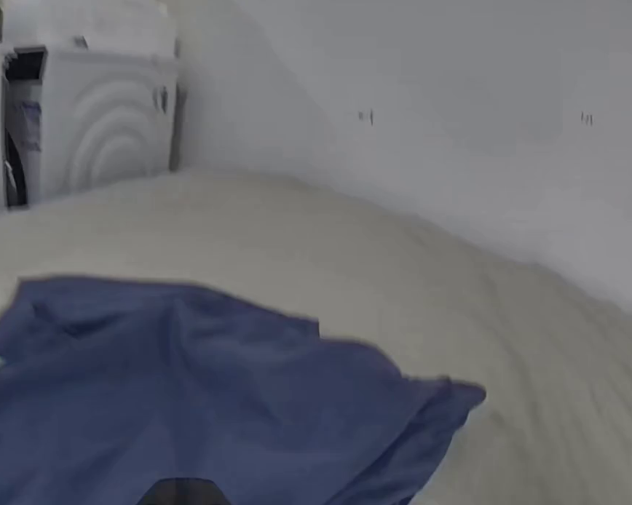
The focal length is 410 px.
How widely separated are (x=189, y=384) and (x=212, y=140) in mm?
1201

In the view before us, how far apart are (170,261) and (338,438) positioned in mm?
364

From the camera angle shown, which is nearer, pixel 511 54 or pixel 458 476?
pixel 458 476

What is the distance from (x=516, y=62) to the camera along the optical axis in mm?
1061

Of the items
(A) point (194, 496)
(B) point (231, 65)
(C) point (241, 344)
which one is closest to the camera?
(A) point (194, 496)

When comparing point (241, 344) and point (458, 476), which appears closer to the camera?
point (458, 476)

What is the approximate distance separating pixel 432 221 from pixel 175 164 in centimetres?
91.6

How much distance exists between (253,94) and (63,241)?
37.07 inches

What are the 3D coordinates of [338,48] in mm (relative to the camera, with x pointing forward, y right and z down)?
(1196, 100, -621)

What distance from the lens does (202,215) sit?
29.33 inches

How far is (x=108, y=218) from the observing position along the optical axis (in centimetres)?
64.3

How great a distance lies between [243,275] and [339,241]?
27.4cm

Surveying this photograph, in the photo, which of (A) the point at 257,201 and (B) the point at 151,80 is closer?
(A) the point at 257,201

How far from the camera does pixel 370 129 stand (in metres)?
1.232

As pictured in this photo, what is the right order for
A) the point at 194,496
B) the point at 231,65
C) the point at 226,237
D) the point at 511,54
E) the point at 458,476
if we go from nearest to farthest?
the point at 194,496 < the point at 458,476 < the point at 226,237 < the point at 511,54 < the point at 231,65

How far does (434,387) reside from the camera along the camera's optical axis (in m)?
0.336

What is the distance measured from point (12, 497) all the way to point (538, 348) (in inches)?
26.41

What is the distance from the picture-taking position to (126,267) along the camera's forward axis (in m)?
0.492

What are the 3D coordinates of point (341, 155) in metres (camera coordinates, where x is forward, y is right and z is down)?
(1.277, 0.088, -0.298)

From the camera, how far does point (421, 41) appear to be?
1126 millimetres

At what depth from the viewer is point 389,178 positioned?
1252 millimetres

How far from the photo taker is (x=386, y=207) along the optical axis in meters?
1.275

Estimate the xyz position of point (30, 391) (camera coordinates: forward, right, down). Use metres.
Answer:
(0.254, -0.220, 0.108)
